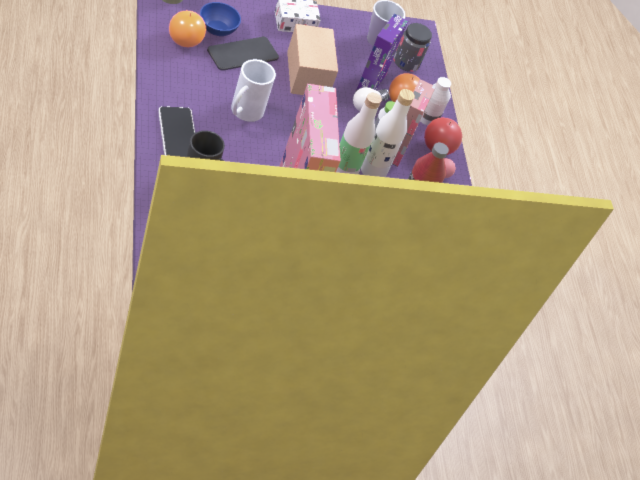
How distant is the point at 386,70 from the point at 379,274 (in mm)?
741

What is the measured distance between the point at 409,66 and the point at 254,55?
1.209 ft

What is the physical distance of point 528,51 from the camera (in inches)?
166.58

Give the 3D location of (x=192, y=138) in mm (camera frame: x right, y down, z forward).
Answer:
(-250, -199, 2136)

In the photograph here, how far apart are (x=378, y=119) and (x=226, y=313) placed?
0.640 m

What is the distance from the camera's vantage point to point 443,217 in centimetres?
179.0

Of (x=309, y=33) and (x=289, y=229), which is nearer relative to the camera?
(x=289, y=229)

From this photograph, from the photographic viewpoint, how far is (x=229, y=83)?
239.0 centimetres

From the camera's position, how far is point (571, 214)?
5.954ft

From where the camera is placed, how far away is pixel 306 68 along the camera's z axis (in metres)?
2.361

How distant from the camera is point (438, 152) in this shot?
2.127 metres

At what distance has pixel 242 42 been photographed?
8.100 ft

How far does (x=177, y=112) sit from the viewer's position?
90.04 inches

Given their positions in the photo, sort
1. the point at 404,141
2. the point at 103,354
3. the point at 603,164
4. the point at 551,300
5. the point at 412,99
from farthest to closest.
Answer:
the point at 603,164
the point at 551,300
the point at 103,354
the point at 404,141
the point at 412,99

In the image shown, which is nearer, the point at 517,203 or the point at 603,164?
the point at 517,203

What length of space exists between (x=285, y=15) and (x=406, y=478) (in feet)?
3.697

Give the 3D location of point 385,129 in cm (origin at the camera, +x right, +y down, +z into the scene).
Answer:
(13.3, -22.5, 221.6)
